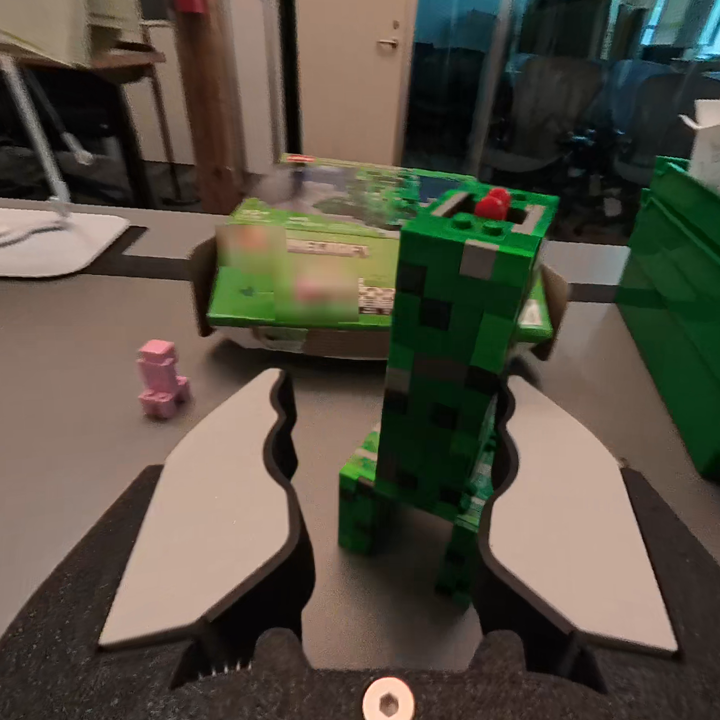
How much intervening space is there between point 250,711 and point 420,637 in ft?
0.453

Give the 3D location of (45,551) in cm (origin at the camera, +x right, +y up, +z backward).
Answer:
(-13.2, -8.2, -18.7)

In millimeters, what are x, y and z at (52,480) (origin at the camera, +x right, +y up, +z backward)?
(-148, -60, -219)

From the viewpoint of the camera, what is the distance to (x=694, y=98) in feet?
9.037

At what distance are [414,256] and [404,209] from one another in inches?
11.13

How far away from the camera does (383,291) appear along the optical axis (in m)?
0.289

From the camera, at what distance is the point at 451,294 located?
108 millimetres

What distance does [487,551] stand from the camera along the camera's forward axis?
6.7cm

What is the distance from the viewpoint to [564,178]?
2.856 m

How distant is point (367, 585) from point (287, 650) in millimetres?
135

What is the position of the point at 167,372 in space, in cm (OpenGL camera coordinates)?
(-10.6, -0.9, -25.2)

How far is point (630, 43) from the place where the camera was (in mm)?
4451

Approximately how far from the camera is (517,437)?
94mm

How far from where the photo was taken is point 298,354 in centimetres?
32.3

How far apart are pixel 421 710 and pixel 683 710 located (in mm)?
33

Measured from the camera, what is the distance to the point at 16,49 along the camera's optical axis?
37.6 centimetres
